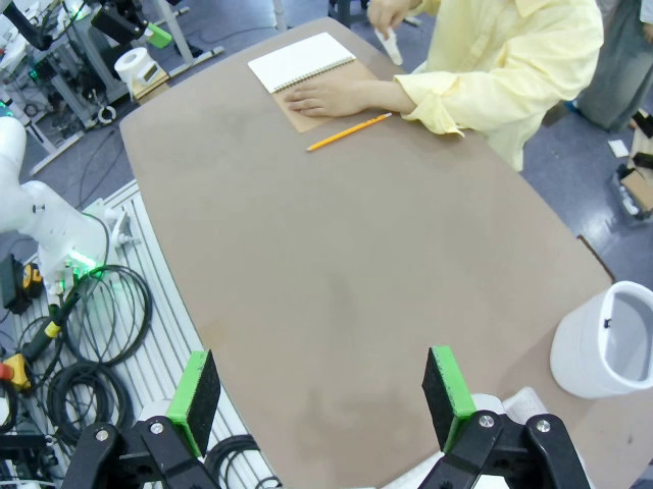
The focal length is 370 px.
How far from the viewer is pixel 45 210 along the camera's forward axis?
574mm

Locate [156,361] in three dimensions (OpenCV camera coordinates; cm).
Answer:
(-33.7, 21.6, 66.4)

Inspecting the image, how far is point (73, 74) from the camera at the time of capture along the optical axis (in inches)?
67.04

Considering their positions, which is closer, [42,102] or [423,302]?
[423,302]

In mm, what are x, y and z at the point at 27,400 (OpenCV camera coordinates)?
(-704, 349, 615)

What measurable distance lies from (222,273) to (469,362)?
39.3cm

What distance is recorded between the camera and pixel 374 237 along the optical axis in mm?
568

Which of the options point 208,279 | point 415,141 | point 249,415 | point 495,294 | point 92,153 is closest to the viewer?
point 249,415

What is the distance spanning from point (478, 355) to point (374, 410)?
163 millimetres

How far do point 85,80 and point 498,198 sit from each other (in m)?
2.361

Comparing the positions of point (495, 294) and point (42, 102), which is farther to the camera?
point (42, 102)

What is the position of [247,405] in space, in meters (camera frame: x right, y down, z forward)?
(-0.110, 0.215, 0.482)

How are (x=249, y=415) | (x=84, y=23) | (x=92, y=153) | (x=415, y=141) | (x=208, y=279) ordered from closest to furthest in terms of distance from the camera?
(x=249, y=415) → (x=208, y=279) → (x=415, y=141) → (x=84, y=23) → (x=92, y=153)

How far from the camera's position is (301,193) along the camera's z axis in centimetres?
61.4

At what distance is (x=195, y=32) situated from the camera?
8.242 ft

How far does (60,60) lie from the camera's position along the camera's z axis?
158.0 cm

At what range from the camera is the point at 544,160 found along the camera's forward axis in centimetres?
167.1

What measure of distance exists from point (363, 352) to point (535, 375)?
0.255m

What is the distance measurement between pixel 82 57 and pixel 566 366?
2.582 meters

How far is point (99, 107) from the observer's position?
193.6cm

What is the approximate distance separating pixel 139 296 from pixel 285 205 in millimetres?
391

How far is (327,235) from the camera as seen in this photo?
1.891 feet
